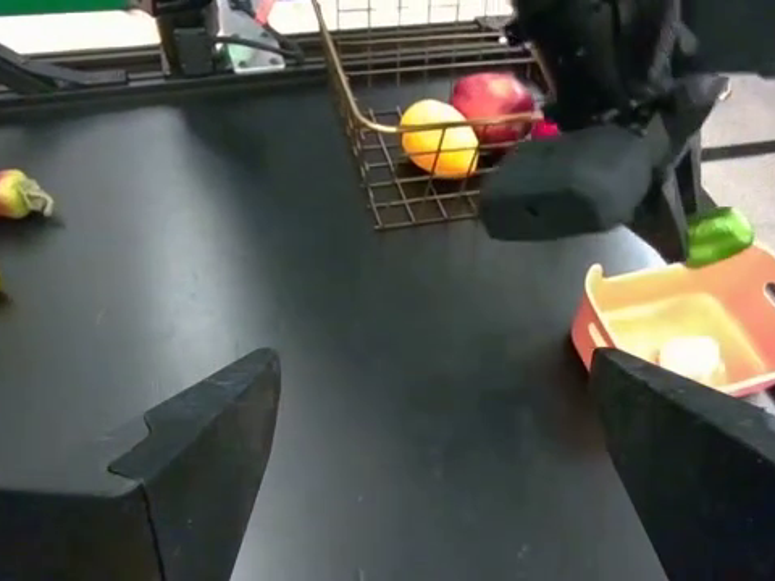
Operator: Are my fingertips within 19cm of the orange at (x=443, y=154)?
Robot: no
